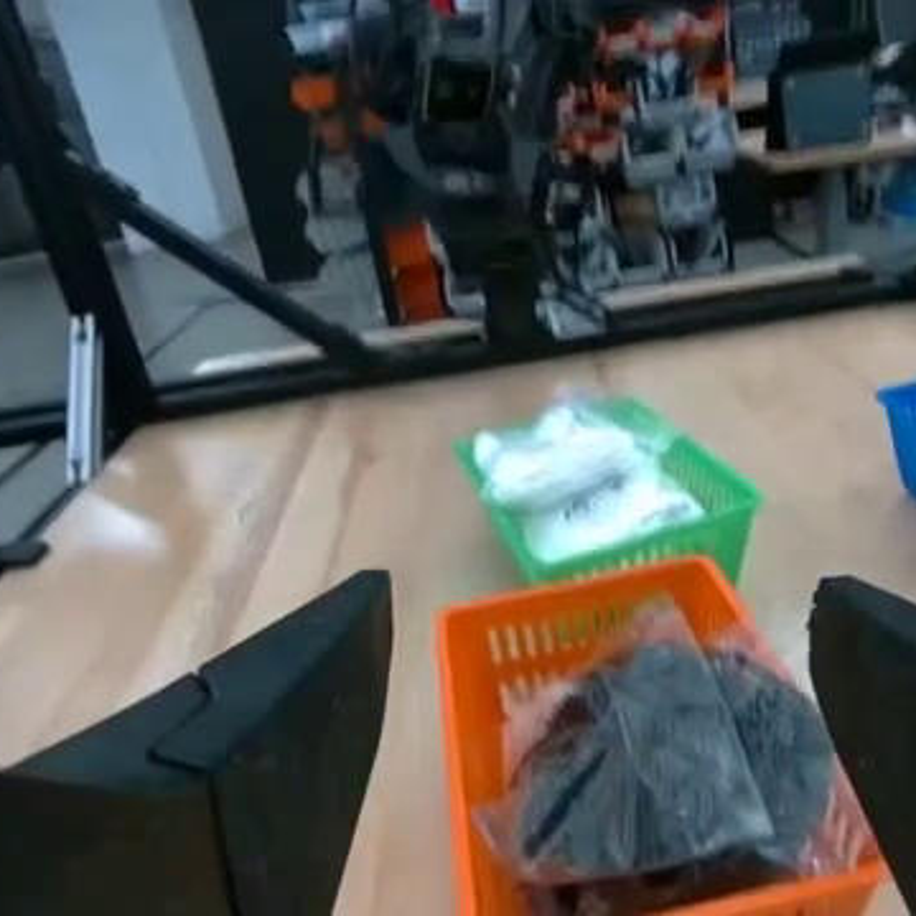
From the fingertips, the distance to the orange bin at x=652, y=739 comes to 16.9 cm.
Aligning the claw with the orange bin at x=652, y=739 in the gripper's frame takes 3.3 cm right and 11.7 cm down.
